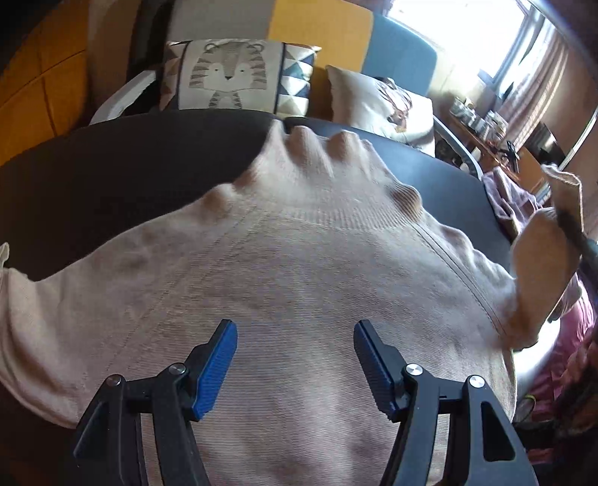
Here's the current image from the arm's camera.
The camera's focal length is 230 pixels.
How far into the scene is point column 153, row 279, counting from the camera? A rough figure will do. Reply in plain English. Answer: It's roughly 15 cm from the lens.
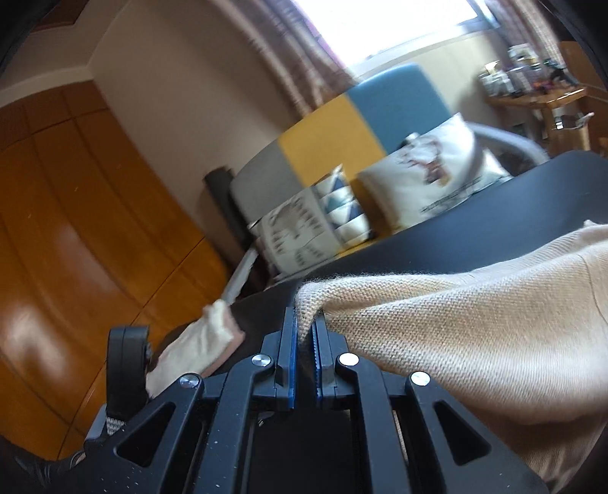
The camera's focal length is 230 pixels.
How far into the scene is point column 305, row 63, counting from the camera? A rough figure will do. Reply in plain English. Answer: It's roughly 82 cm from the lens.
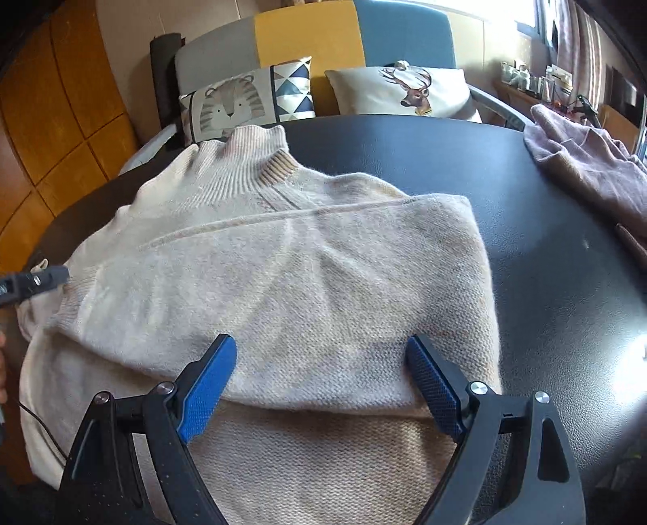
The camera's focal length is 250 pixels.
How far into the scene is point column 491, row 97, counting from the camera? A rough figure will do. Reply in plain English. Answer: It's roughly 53 cm from the lens.
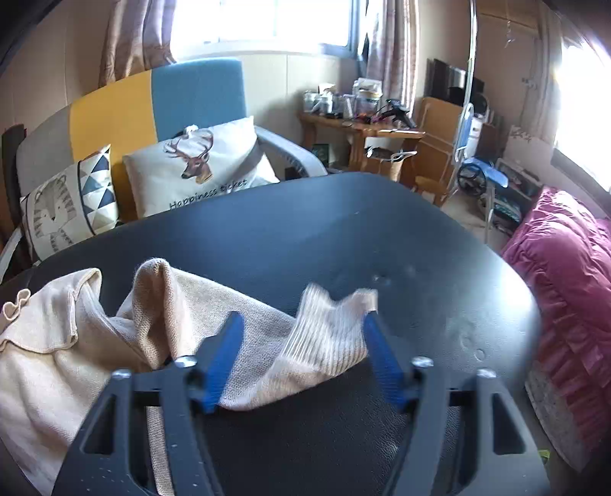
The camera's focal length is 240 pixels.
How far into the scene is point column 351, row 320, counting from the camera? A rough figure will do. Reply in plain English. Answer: It's roughly 20 cm from the lens.
